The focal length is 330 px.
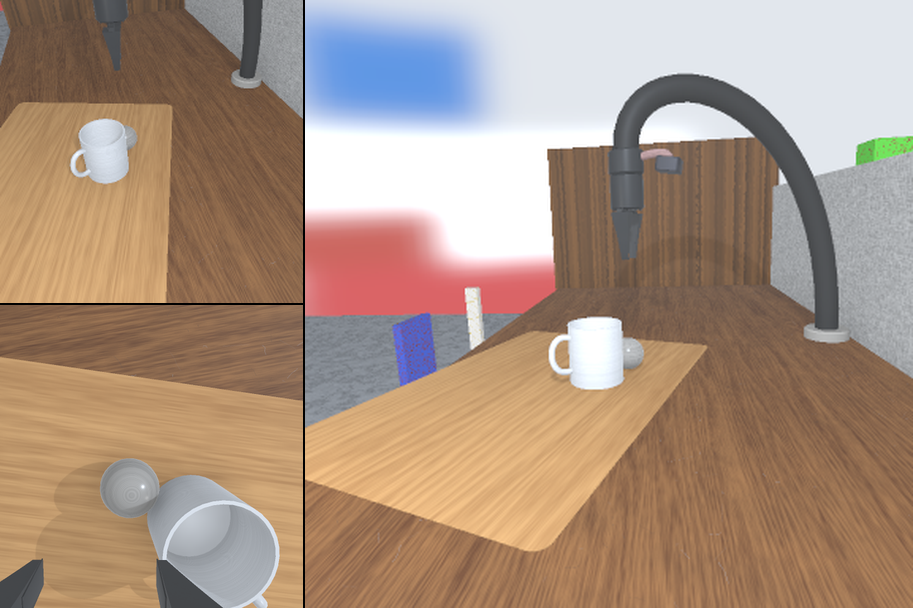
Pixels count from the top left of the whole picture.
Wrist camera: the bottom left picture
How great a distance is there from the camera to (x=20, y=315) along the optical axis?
31.1 cm

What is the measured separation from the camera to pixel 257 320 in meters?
0.342

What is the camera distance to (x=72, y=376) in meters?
0.324

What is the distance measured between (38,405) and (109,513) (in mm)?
133

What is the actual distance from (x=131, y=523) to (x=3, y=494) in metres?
0.137

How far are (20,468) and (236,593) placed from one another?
232 mm

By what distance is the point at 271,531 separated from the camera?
0.869 feet

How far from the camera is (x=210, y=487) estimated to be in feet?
0.987

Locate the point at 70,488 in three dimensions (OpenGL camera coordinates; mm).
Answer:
(-84, -33, -339)

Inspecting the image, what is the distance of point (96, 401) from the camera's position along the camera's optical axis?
13.03 inches

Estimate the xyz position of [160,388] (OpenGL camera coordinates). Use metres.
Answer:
(0.009, 0.068, -0.338)

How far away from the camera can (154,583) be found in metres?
0.366

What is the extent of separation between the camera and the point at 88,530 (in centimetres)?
34.8
